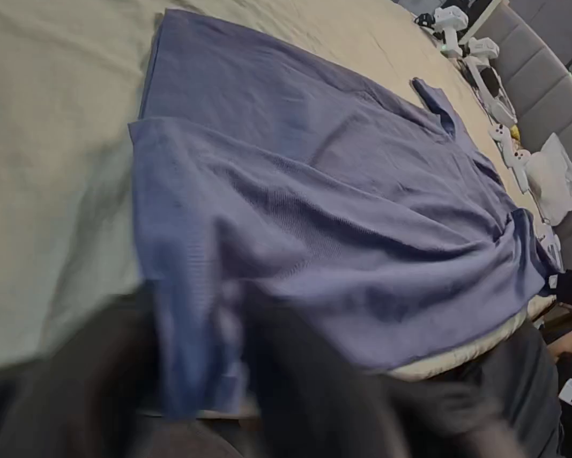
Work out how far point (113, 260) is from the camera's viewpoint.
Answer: 14.1 cm.
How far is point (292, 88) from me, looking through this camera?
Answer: 26.3 cm.
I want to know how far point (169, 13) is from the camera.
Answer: 23.0 cm.
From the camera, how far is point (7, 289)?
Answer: 10.4 cm.
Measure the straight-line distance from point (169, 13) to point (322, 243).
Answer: 25.9 cm.
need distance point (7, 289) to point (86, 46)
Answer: 19.5 cm.
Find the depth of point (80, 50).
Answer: 16.8 cm.
